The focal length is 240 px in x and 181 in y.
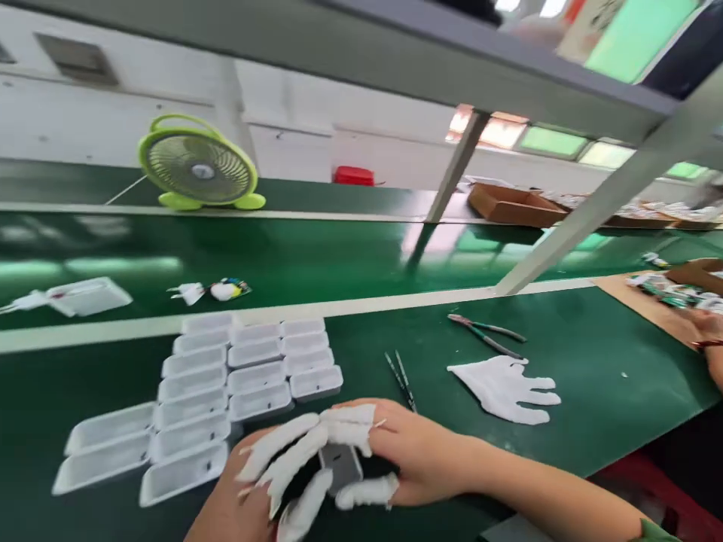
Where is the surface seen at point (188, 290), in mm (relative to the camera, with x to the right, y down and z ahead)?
(-280, 44, 433)

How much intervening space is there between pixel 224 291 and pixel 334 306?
19.6cm

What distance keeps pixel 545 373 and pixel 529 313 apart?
177 mm

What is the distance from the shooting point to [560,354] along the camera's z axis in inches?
15.41

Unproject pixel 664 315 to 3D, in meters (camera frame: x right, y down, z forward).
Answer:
(0.816, 0.158, 0.518)

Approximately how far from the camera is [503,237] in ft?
3.21

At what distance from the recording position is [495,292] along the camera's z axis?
1.733 ft

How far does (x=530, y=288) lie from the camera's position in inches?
21.46

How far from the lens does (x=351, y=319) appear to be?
0.40m

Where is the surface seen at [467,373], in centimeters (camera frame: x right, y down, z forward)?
(16.7, 21.4, 34.6)

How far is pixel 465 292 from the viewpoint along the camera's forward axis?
53.5 cm

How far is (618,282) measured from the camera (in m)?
0.61

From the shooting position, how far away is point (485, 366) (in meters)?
0.36

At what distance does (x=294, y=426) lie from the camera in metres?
0.20

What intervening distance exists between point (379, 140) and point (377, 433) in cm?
204.5
